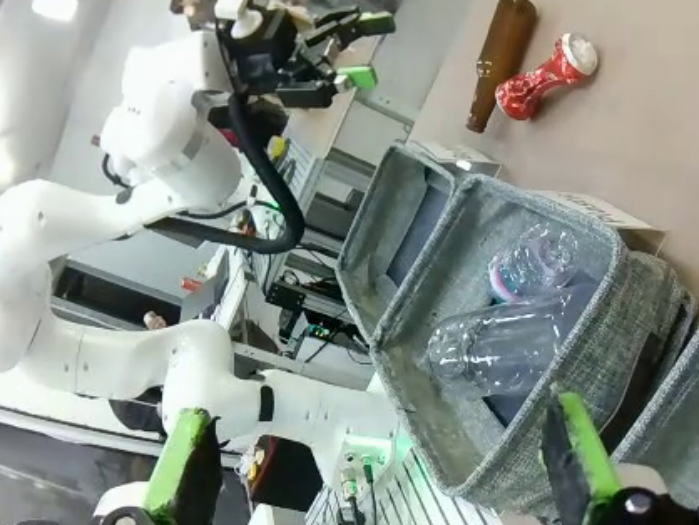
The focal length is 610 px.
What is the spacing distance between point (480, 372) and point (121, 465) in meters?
4.352

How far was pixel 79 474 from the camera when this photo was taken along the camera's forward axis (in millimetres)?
3932

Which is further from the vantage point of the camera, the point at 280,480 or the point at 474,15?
the point at 280,480

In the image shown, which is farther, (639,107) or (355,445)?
(355,445)

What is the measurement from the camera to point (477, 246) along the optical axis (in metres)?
0.641

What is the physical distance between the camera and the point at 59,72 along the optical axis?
425.9 cm

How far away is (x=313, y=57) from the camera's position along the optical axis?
62.7cm

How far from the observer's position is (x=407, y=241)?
0.911m

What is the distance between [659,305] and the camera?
0.384 metres

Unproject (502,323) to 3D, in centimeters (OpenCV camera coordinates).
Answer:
(13.0, 5.2, 50.5)

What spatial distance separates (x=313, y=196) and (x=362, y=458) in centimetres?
133.6

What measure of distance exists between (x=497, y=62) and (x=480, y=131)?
0.094m

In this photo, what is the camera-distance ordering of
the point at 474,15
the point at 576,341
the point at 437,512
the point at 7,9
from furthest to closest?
the point at 7,9 → the point at 474,15 → the point at 437,512 → the point at 576,341

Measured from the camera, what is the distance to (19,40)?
132.14 inches

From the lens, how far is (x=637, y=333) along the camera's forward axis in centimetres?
37.6

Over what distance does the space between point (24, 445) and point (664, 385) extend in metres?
4.431

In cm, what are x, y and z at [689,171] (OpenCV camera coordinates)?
(27.7, -7.4, 43.8)

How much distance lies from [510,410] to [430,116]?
1.974ft

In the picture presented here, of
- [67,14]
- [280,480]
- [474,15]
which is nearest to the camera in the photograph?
[474,15]

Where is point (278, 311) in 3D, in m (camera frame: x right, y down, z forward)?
(-0.347, 0.241, 2.941)

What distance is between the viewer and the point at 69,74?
4467 millimetres

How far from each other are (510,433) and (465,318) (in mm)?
187

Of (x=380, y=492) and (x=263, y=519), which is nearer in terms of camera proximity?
(x=380, y=492)
